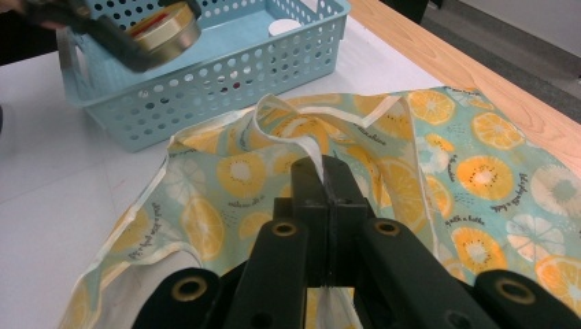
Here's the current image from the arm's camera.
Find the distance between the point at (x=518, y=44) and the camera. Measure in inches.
approx. 55.8 inches
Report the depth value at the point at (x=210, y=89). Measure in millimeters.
approx. 306 millimeters
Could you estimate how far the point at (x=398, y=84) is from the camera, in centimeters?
approx. 37.1 centimeters
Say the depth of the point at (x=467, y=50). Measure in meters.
approx. 1.443 meters
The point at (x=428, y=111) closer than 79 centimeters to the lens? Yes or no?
yes
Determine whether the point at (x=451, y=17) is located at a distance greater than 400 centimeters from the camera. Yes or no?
no
